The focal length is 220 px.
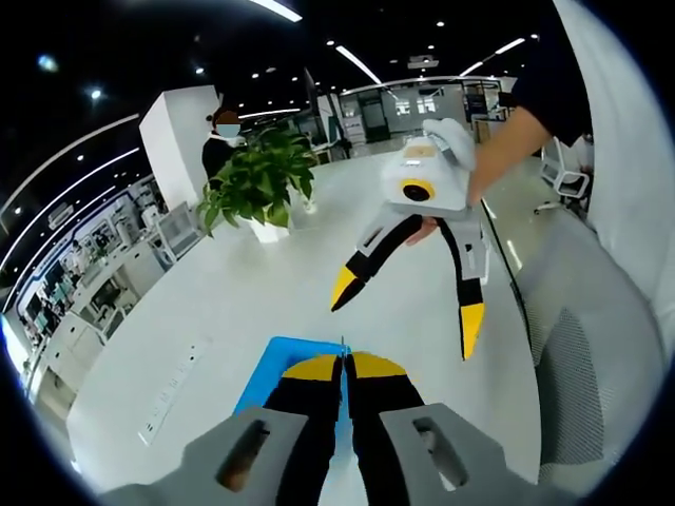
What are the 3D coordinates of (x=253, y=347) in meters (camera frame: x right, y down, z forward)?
(-0.158, 0.167, 0.351)

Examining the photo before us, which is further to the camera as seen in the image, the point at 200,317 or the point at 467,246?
the point at 200,317

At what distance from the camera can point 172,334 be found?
417 mm

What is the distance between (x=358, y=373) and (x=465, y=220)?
0.16 meters

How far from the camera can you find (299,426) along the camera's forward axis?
0.05m

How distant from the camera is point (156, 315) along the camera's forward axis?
0.51 m

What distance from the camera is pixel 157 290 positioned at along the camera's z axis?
65.4 cm

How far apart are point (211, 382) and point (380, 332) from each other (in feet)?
1.01

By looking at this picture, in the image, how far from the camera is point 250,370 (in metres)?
0.31

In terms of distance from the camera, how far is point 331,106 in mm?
1668

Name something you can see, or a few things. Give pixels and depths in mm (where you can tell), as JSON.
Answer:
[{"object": "tweezers", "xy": [342, 345]}, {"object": "container", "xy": [269, 365], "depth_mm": 274}]

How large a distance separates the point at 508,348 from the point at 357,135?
6.16 m

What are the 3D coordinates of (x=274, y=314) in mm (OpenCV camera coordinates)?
(-132, 120, 413)

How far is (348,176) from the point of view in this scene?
1169mm

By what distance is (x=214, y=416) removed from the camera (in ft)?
0.77

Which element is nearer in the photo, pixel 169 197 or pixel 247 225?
pixel 247 225

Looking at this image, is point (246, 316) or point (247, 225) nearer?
point (246, 316)

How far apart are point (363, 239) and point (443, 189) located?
0.10m
